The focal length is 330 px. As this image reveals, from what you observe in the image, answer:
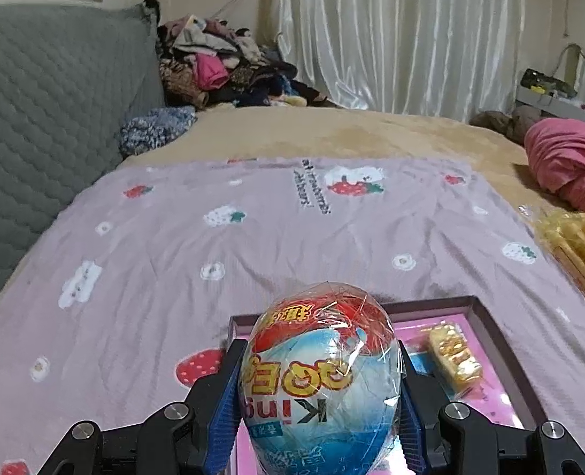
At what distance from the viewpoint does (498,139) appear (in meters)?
1.239

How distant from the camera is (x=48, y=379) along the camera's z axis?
0.279 metres

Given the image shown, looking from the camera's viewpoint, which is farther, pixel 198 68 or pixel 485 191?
pixel 198 68

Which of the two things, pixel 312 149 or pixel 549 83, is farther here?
pixel 549 83

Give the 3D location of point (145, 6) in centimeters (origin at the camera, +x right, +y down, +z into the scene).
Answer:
(-76.9, -117.9, 125.0)

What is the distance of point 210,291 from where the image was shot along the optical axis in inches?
16.26

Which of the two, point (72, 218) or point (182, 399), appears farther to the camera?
point (72, 218)

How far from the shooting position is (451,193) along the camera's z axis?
2.175 ft

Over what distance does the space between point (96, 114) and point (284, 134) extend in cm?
62.0

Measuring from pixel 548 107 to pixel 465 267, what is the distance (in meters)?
2.598

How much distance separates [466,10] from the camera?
1.951 metres

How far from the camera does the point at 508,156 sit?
3.295 feet

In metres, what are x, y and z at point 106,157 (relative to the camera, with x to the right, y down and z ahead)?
(-0.585, -0.256, 0.897)

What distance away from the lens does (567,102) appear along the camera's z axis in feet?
5.811

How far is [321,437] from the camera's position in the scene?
0.228ft

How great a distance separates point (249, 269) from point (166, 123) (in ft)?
2.750

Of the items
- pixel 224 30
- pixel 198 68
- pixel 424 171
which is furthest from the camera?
pixel 224 30

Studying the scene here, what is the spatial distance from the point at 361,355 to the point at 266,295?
1.089 feet

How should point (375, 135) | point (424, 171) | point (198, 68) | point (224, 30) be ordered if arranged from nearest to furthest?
1. point (424, 171)
2. point (375, 135)
3. point (198, 68)
4. point (224, 30)

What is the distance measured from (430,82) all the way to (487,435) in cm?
280.4

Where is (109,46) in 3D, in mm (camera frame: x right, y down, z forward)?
(-665, -692, 905)

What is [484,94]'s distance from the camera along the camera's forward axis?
2382 mm

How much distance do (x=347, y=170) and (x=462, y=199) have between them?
10.58 inches
